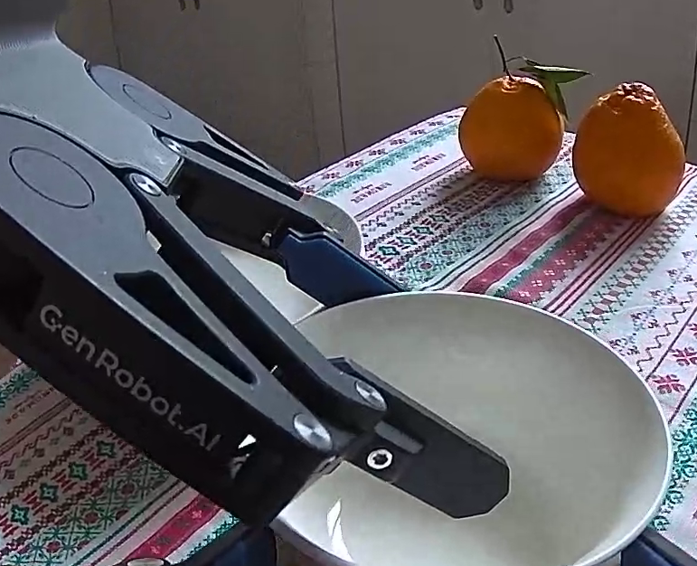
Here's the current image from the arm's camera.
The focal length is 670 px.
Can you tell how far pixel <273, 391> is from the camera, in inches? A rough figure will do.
4

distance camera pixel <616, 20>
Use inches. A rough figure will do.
39

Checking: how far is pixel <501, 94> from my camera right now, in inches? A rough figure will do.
19

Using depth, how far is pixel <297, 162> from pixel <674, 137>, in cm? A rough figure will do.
129

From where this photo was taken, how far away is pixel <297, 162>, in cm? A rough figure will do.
164

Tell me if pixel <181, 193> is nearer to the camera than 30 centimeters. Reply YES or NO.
YES.

